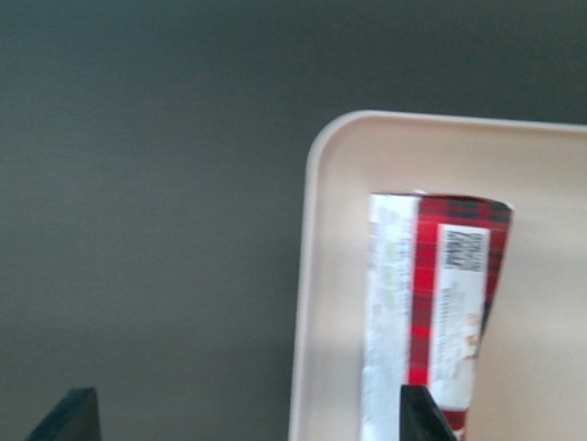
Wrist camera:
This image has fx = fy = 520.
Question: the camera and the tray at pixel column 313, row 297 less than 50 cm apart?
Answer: yes

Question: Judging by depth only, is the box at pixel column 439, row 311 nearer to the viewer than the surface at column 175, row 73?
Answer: yes

